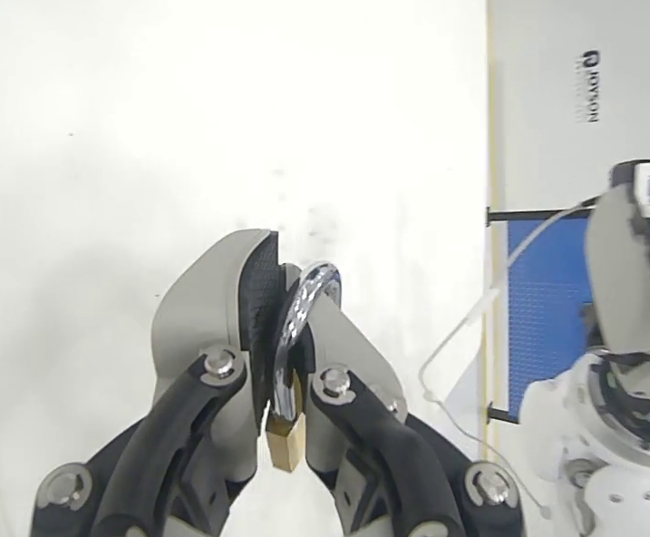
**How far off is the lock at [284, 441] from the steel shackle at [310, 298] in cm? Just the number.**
4.0

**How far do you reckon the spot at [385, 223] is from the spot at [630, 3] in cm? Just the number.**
268.6

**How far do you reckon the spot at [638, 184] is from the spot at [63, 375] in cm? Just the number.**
30.4

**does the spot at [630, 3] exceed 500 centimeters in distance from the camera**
No

